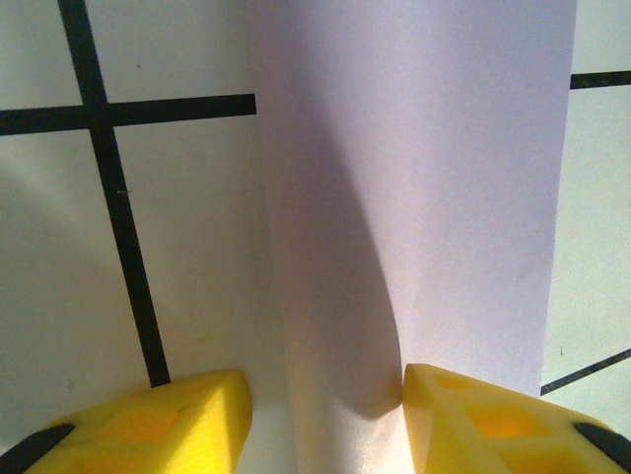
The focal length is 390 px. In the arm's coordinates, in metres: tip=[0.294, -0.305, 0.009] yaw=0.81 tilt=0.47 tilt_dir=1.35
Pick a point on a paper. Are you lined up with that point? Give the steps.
Paper: at (444, 178)
Going straight down, the gripper lands at: (314, 375)
Offset right in the picture ≈ 0.034 m
Offset up in the picture ≈ 0.048 m
Picture right, in the arm's axes = (cos(yaw), sin(yaw)) = (cos(0.81), sin(0.81)) = (0.689, 0.724)
Picture up, in the arm's axes = (-sin(yaw), cos(yaw)) = (-0.724, 0.689)
Move = offset right × picture right + offset up × picture up = 0.034 × (0.689, 0.724) + 0.048 × (-0.724, 0.689) = (-0.011, 0.058) m
Target = tip + move = (0.294, -0.305) + (-0.011, 0.058) = (0.283, -0.247) m
Length of the move = √((-0.011)² + 0.058²) = 0.059 m
Lined up (within 0.02 m)? 0.059 ≥ 0.02, so no
